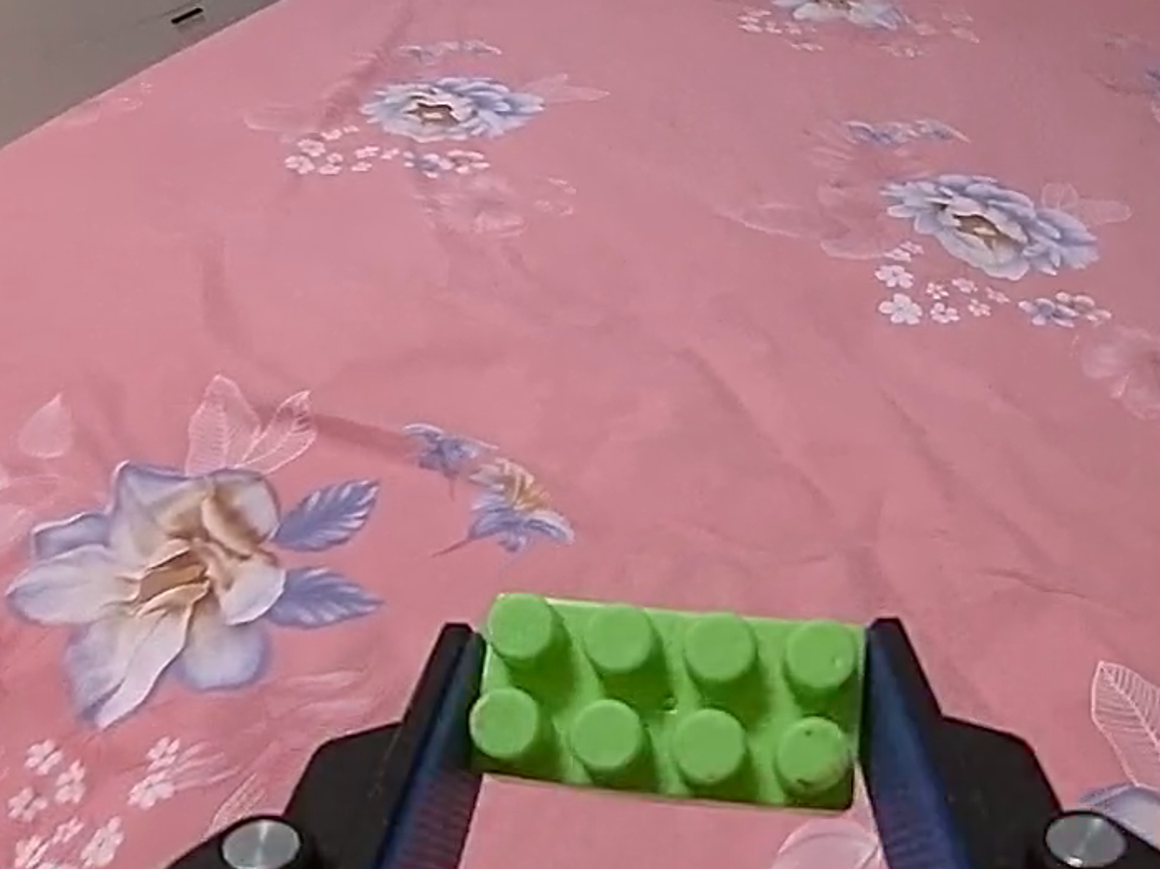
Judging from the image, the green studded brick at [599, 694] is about 4.1 cm long.
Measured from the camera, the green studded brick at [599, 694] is 10.6 cm away.
